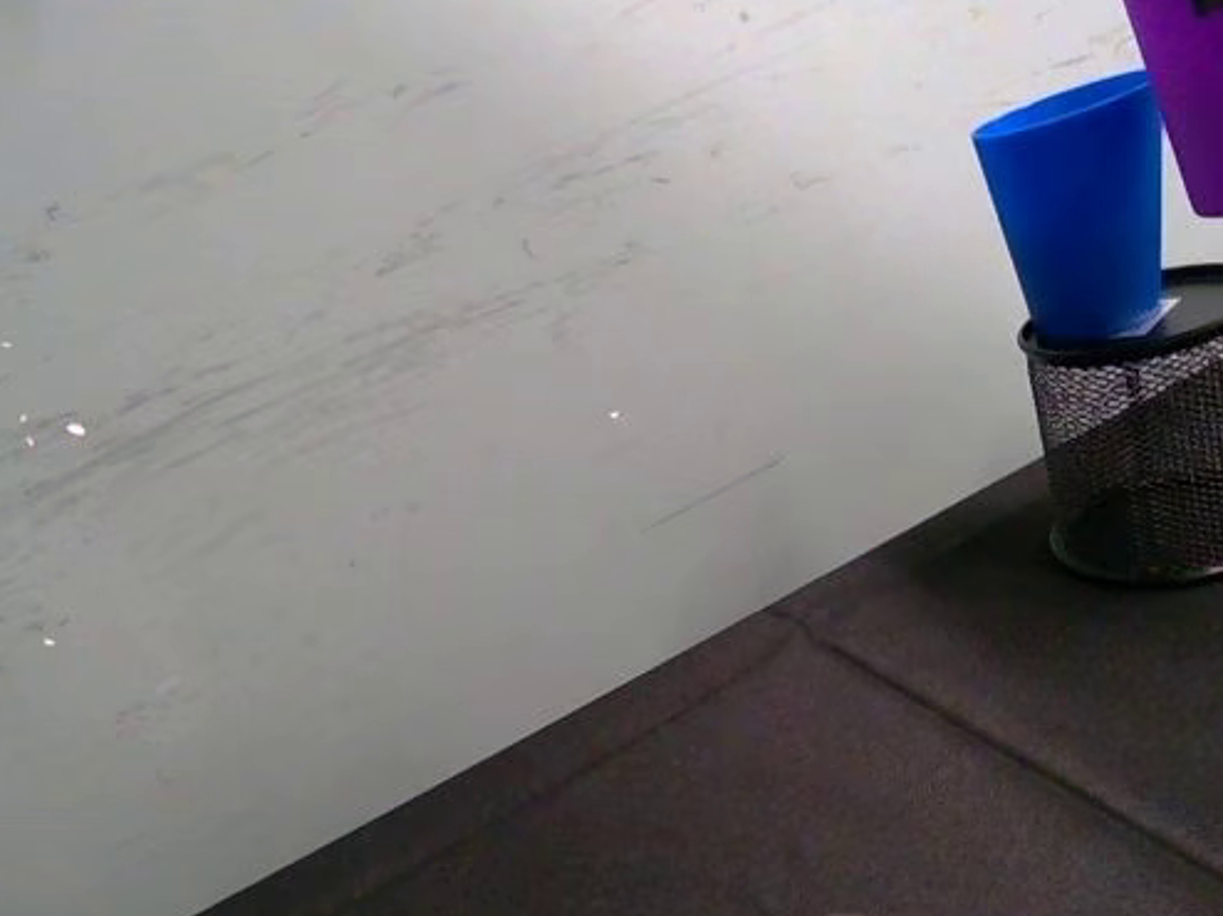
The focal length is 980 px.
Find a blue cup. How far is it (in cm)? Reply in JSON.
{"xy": [1073, 164], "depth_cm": 33.0}
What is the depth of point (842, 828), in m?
0.323
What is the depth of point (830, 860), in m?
0.313
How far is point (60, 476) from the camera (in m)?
0.599
